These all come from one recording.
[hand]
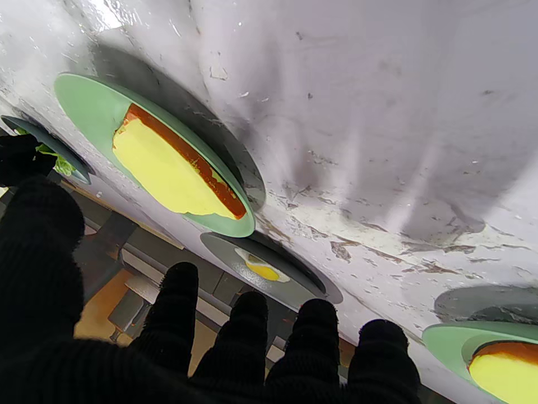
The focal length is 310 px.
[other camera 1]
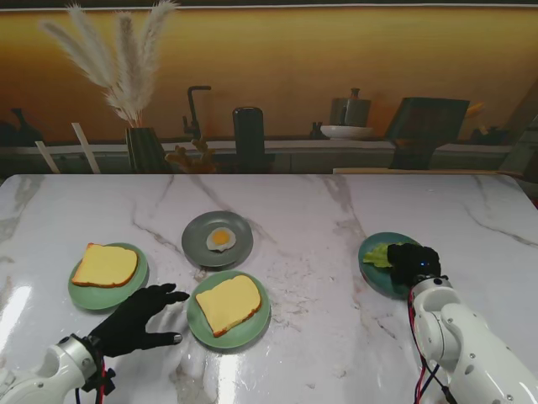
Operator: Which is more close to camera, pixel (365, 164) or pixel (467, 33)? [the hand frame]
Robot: The nearer one is pixel (467, 33).
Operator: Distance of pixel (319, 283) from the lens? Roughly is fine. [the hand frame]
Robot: 33 centimeters or so.
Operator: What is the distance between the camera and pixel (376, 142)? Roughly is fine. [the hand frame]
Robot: Roughly 13 centimeters from the viewpoint.
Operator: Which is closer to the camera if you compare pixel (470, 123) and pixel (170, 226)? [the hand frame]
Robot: Looks like pixel (470, 123).
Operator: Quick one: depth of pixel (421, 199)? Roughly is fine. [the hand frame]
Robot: Roughly 14 centimeters from the viewpoint.
